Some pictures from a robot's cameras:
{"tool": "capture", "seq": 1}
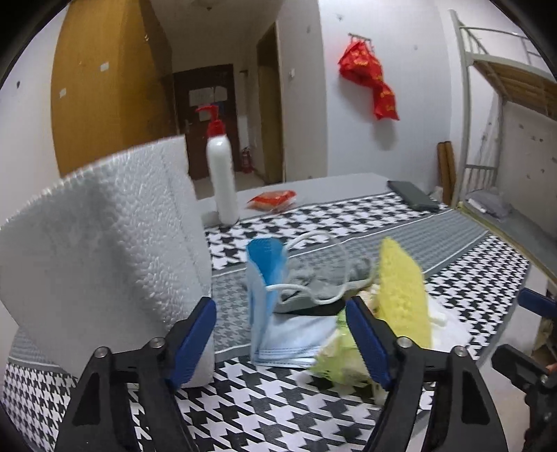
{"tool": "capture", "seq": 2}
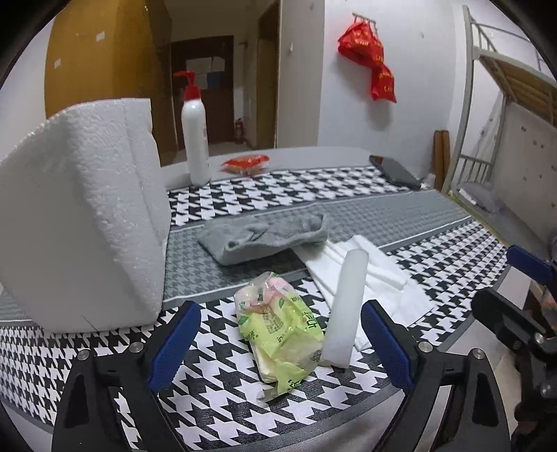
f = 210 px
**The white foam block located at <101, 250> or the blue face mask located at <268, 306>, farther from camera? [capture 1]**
Of the pair the white foam block located at <101, 250> and the blue face mask located at <268, 306>, the one farther out is the blue face mask.

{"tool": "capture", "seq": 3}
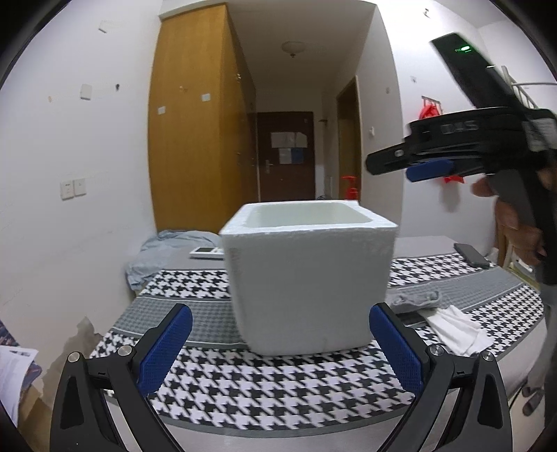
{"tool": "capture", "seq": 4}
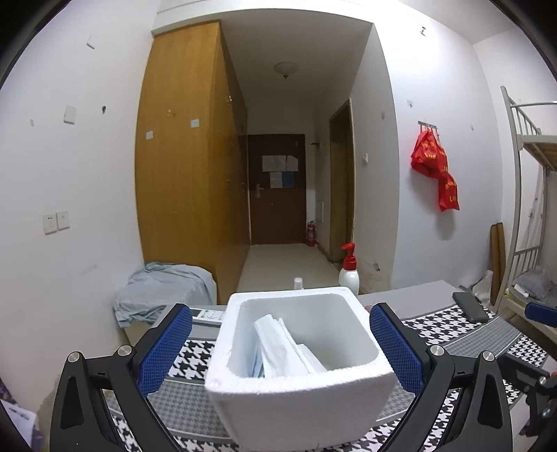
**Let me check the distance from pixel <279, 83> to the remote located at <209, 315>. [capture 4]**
As the crow flies, pixel <279, 83> to the remote located at <209, 315> is 310.7 cm.

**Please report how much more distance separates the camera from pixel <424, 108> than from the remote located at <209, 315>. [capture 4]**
The depth of pixel <424, 108> exceeds that of the remote located at <209, 315> by 62.0 cm.

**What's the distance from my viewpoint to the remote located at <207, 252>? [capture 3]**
The depth of the remote located at <207, 252> is 54.5 cm.

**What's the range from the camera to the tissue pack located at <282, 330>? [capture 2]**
Seen from the camera, the tissue pack located at <282, 330> lies at a depth of 12.3 cm.

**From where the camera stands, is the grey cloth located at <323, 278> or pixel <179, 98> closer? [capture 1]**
When the grey cloth located at <323, 278> and pixel <179, 98> are compared by distance to the camera, the closer is the grey cloth located at <323, 278>.

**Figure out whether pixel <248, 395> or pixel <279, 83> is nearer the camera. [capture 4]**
Of pixel <279, 83> and pixel <248, 395>, the shallower in depth is pixel <248, 395>.

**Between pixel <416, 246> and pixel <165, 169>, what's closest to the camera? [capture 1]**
Between pixel <416, 246> and pixel <165, 169>, the lens is nearest to pixel <165, 169>.

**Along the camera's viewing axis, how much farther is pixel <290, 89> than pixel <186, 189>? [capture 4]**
Subtracting the depth of pixel <186, 189> from that of pixel <290, 89> gives 132.5 cm.

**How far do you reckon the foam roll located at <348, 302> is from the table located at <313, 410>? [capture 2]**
Measured point to point, the foam roll located at <348, 302> and the table located at <313, 410> are 8.5 cm apart.

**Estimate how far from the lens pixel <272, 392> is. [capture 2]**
The z-distance from the camera to pixel <272, 392> is 10.9 cm.

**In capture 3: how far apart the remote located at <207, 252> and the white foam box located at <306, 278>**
A string stretched from the remote located at <207, 252> to the white foam box located at <306, 278> would measure 40.6 cm.

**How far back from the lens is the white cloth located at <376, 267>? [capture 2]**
Seen from the camera, the white cloth located at <376, 267> lies at a depth of 18.8 cm.

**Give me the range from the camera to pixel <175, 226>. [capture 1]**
In camera coordinates, pixel <175, 226> has a depth of 12.4 cm.

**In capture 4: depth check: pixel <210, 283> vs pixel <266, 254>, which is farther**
Between pixel <210, 283> and pixel <266, 254>, the one lying at greater depth is pixel <266, 254>.

